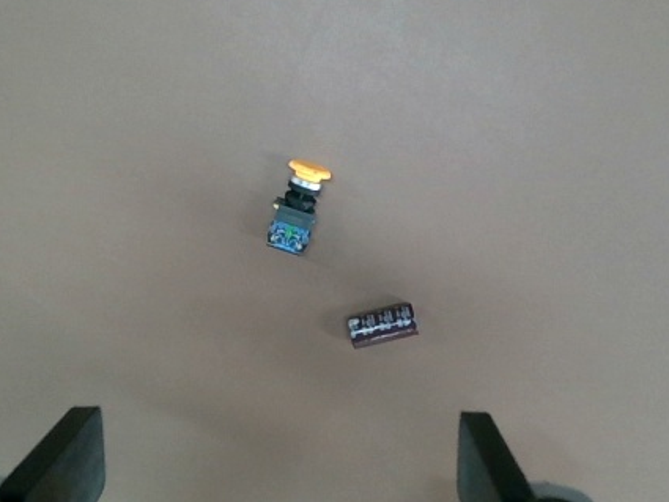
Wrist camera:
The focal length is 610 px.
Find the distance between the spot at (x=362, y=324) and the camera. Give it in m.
approximately 0.563 m
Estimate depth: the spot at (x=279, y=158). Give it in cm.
approximately 55.5 cm
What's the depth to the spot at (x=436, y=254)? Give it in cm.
approximately 57.1 cm
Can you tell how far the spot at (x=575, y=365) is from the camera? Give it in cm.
approximately 59.1 cm
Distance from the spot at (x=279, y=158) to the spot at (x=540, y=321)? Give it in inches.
approximately 11.4 in
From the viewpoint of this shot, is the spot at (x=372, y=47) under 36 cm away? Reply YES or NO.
NO
